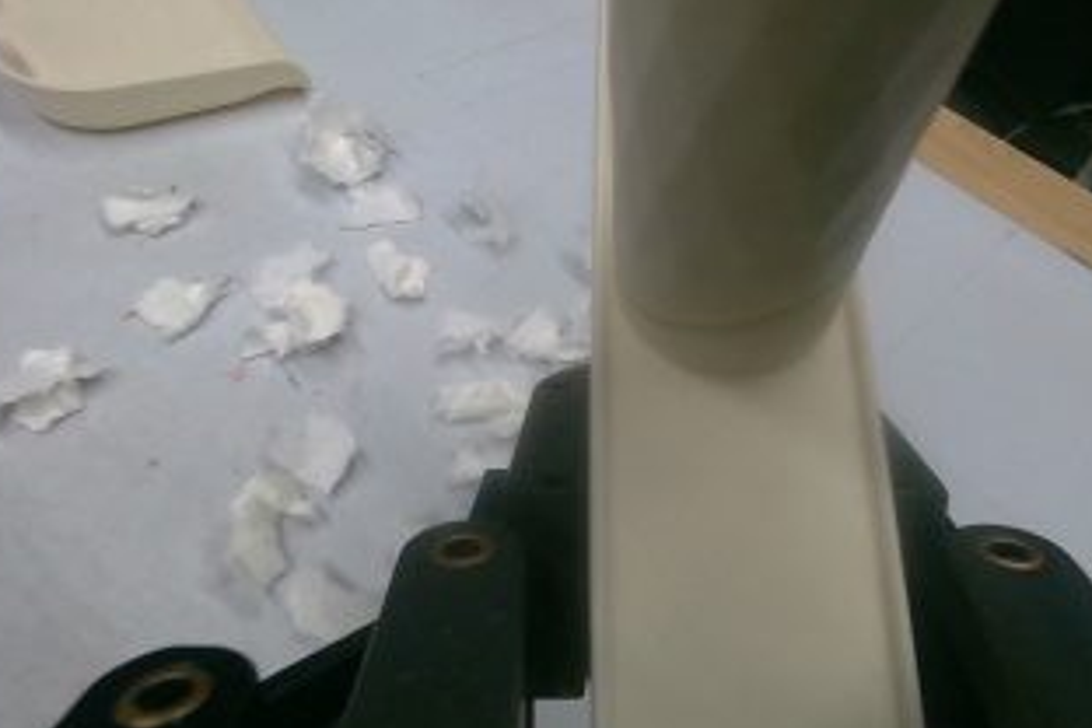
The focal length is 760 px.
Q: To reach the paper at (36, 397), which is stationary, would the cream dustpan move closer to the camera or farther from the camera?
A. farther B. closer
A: B
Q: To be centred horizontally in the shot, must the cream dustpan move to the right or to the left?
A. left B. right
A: B
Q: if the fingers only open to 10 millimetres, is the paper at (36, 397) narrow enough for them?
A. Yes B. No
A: B
